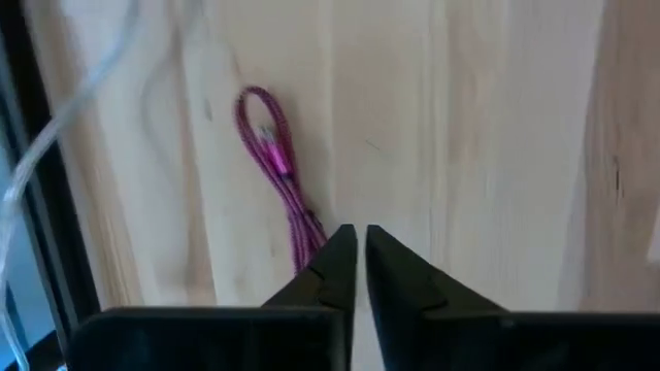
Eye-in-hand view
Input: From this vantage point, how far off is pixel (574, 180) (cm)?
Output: 18.3 cm.
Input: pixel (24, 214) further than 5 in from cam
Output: Yep.
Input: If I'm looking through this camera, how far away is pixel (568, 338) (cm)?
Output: 3.5 cm.
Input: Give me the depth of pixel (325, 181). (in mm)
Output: 199 mm.
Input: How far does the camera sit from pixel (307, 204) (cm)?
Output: 20.4 cm.
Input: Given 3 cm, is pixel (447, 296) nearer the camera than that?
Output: Nope.
